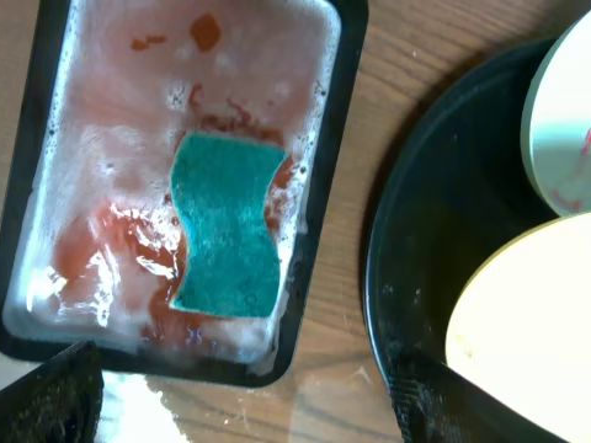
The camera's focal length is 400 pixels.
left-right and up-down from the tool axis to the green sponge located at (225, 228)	1 inch left / 2 inches down
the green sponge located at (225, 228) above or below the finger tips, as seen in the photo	above
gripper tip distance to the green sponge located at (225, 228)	7 inches
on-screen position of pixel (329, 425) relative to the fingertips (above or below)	below
